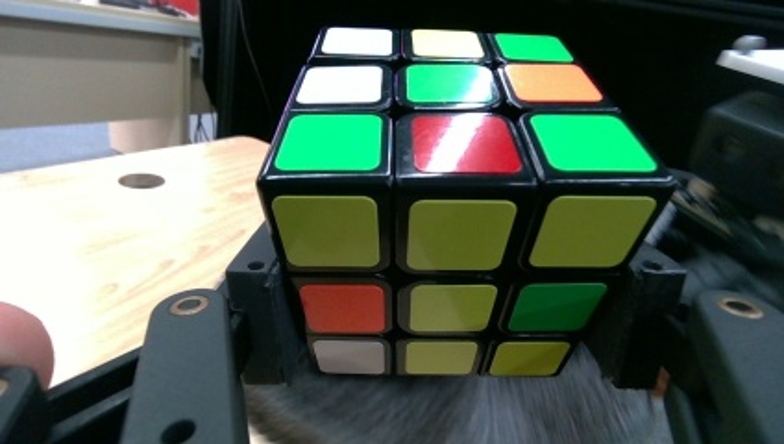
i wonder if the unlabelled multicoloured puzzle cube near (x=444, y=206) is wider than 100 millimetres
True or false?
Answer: false
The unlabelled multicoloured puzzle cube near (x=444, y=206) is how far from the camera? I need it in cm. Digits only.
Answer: 6.5
